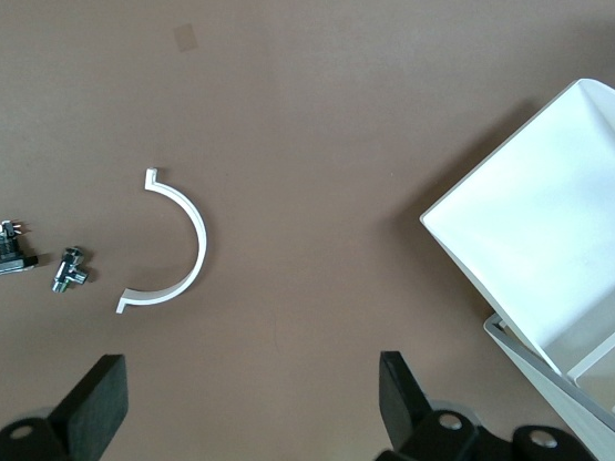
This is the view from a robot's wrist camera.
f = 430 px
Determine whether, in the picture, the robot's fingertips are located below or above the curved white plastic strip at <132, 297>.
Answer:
below
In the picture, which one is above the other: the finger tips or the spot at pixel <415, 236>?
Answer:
the spot at pixel <415, 236>
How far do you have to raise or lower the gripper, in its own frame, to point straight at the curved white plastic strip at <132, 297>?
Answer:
down: 4.0 in
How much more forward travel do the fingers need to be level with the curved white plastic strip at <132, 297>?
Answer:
15.5 in
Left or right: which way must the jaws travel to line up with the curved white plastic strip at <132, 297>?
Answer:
left
